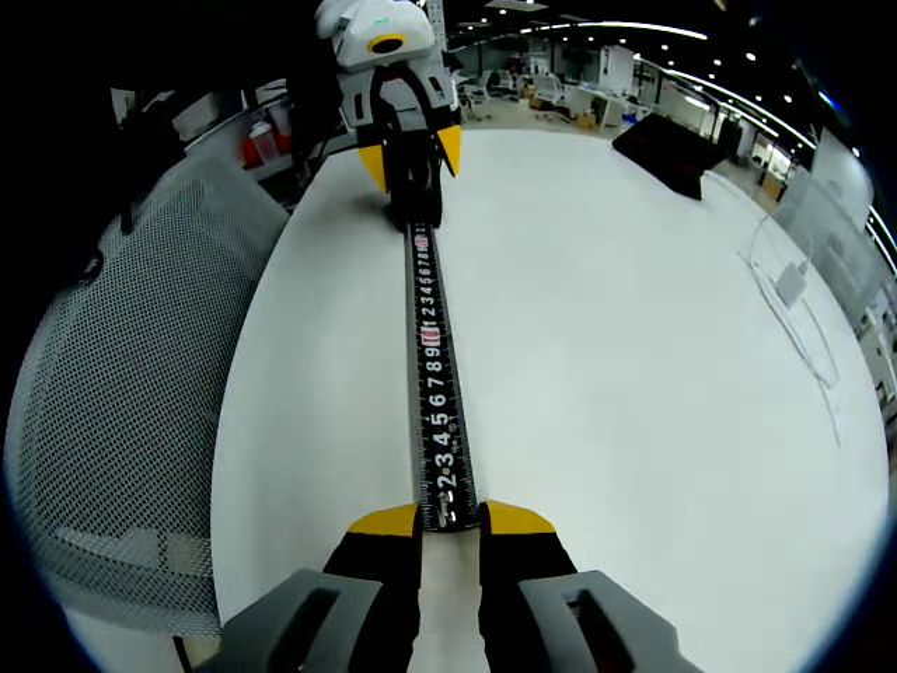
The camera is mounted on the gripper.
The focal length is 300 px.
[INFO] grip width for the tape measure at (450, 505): 0.026 metres
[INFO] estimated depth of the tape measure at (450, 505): 0.116 metres
